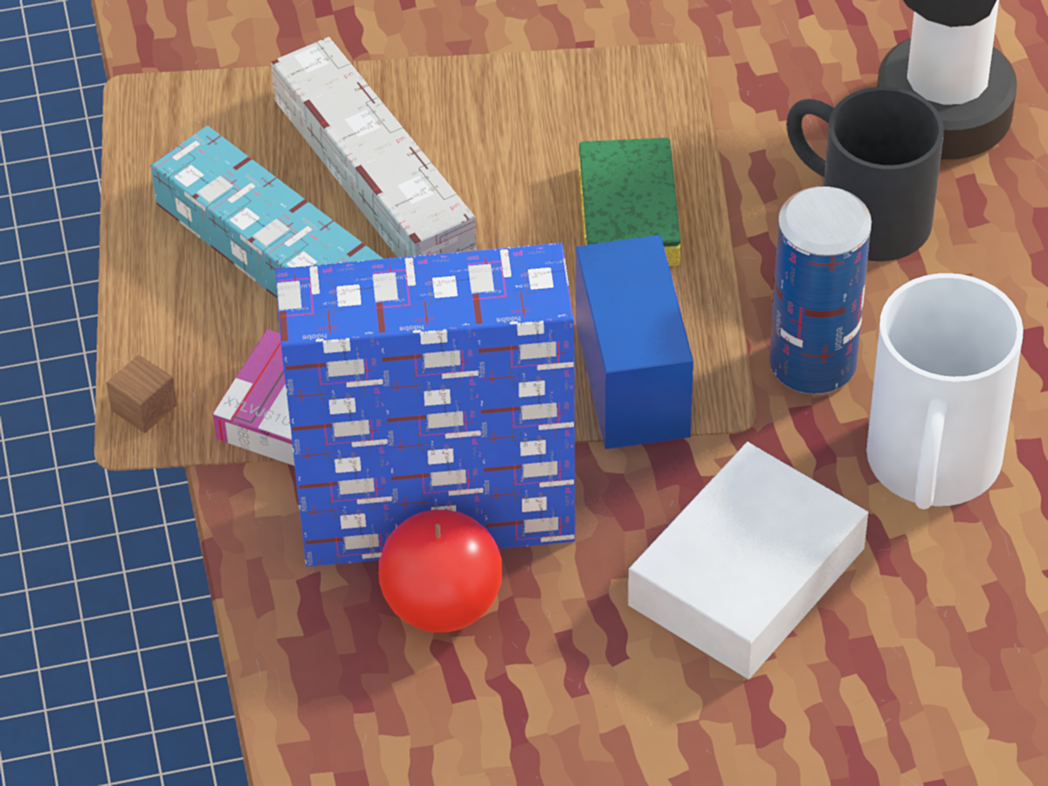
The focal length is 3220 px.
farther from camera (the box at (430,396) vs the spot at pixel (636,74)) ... spot at pixel (636,74)
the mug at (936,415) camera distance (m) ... 1.80
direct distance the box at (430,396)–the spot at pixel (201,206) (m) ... 0.31
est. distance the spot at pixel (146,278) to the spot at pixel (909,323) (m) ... 0.48
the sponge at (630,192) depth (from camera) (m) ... 2.01
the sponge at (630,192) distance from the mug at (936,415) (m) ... 0.30
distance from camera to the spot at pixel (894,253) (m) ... 2.01
